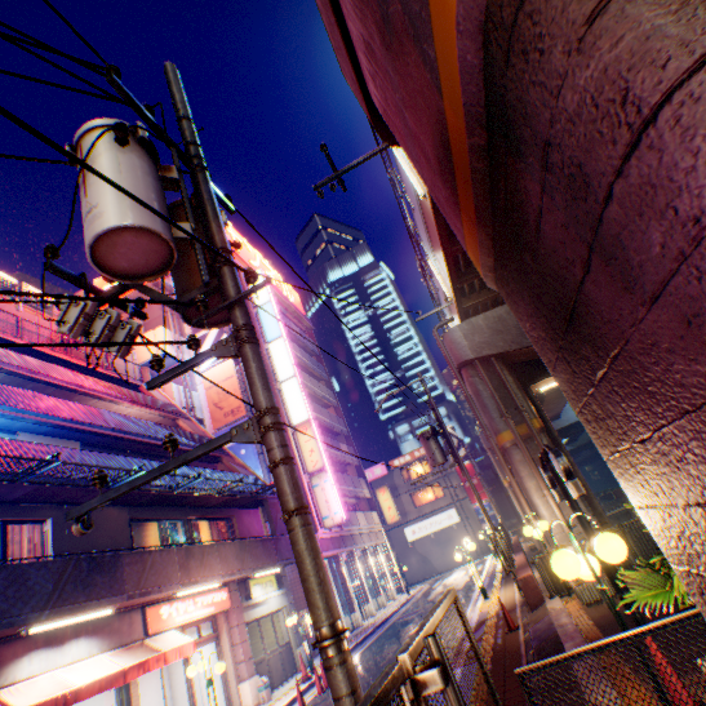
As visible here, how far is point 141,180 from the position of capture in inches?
169

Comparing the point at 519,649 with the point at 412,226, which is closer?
the point at 519,649

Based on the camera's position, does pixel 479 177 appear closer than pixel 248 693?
Yes

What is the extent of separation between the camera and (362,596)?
27174 mm

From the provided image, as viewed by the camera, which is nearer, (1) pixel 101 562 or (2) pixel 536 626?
(2) pixel 536 626

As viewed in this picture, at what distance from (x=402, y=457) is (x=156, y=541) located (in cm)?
3608

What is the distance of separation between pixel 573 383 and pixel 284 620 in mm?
19583

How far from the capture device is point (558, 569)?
402 centimetres

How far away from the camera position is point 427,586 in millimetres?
33475

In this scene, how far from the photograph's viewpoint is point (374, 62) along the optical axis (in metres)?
4.22

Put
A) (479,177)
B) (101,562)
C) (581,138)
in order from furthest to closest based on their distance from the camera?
(101,562) → (479,177) → (581,138)

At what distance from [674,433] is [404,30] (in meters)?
2.92

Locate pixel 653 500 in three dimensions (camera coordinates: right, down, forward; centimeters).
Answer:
(193, 95, 258)

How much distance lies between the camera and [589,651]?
3645 mm

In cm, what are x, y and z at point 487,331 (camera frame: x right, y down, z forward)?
(486, -76, 1491)

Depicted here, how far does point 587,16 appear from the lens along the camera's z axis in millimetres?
1440

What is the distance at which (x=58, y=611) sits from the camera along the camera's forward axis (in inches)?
357

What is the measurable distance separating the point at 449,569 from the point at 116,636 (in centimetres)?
3698

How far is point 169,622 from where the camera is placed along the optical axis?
496 inches

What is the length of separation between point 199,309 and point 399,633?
19418 millimetres

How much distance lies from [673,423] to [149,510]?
52.8 ft

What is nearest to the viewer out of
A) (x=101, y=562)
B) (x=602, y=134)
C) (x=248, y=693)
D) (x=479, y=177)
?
(x=602, y=134)

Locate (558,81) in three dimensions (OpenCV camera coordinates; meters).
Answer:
(0.78, -1.03, 1.61)
